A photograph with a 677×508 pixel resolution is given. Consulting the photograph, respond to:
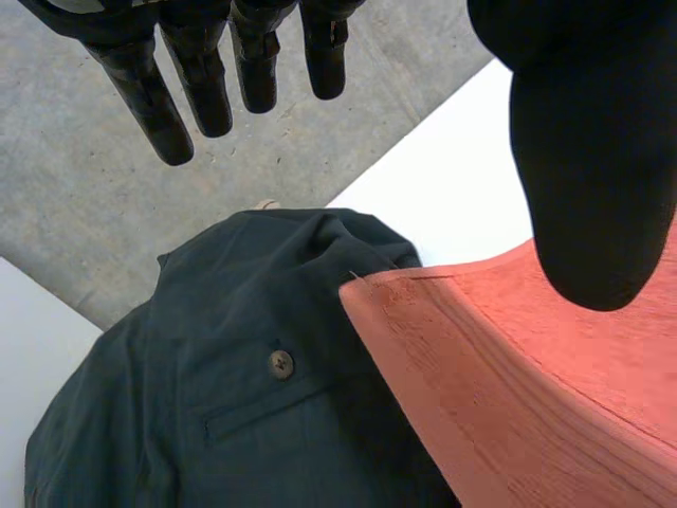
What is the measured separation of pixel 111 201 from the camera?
1.840ft

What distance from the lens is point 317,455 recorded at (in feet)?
0.67

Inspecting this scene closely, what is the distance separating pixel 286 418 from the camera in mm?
219

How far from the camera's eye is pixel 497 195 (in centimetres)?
35.9

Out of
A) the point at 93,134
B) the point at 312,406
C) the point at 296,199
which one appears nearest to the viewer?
the point at 312,406

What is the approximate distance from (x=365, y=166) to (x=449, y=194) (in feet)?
0.84

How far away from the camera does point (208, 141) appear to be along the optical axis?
57.2cm

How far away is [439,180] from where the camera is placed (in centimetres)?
45.3

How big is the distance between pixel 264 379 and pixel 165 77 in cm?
46.7

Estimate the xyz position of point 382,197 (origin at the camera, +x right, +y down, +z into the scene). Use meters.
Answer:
(0.054, -0.076, 0.525)

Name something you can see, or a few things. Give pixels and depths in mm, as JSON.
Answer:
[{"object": "jacket", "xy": [160, 424], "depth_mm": 238}, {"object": "dark button", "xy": [280, 363], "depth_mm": 227}]

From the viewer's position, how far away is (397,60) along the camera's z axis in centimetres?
61.3

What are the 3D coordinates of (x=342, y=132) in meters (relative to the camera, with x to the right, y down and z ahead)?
(0.004, -0.187, 0.623)

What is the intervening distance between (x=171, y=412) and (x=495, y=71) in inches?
23.80

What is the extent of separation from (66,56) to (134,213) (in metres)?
0.20

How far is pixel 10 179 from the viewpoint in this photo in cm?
52.0

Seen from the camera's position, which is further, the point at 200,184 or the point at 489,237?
the point at 200,184

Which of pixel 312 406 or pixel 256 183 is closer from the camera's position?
pixel 312 406
